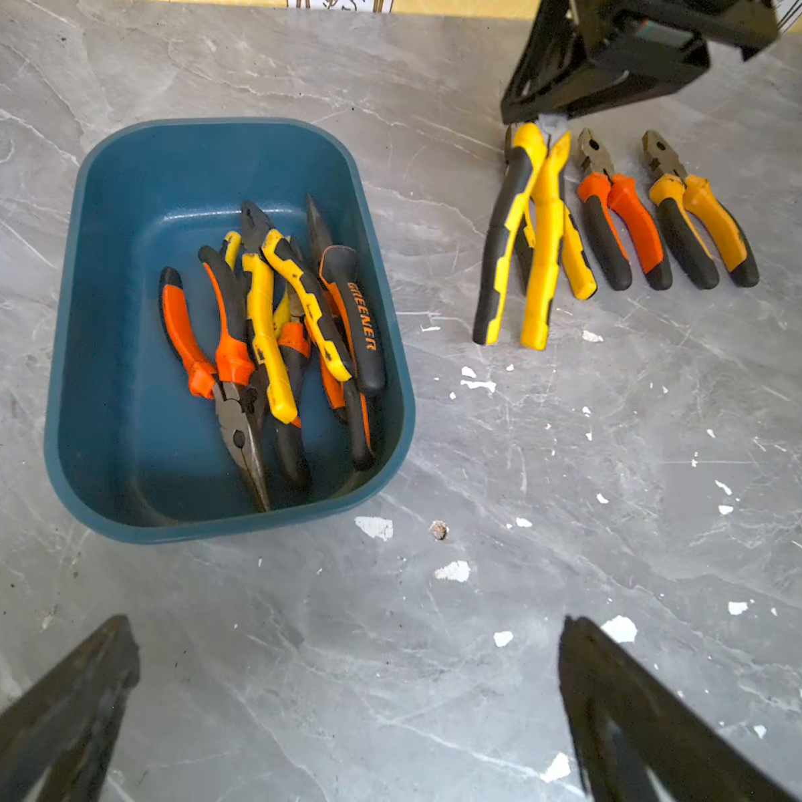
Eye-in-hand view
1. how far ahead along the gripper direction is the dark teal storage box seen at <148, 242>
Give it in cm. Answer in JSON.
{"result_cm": 26.2}
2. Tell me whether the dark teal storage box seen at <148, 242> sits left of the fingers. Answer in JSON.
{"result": true}
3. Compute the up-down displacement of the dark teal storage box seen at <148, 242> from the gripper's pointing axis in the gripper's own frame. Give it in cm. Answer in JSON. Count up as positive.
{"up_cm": 3.1}
